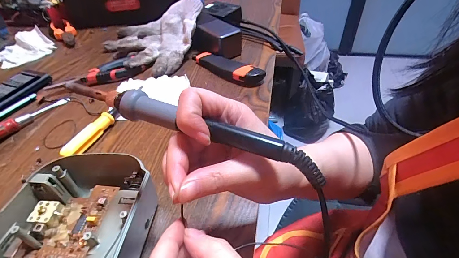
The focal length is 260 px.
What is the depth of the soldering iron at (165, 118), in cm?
18.1
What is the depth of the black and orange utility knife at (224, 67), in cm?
46.2
